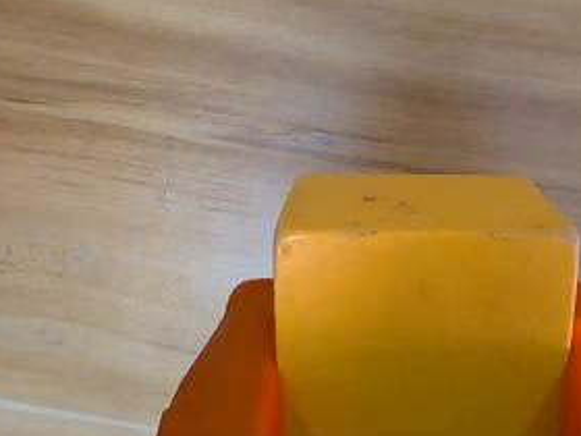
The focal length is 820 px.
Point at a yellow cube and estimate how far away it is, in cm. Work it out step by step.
Position in the image: (426, 287)
Edge pixels: (277, 329), (571, 329)
Size in the image = 571 - 277 = 294 px
True size ~ 4.2 cm
Depth = focal length * true size / size in the image = 820 * 4.2 / 294 = 11.7 cm
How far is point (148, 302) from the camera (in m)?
0.251
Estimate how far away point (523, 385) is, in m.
0.118
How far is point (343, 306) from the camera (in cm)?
11.3
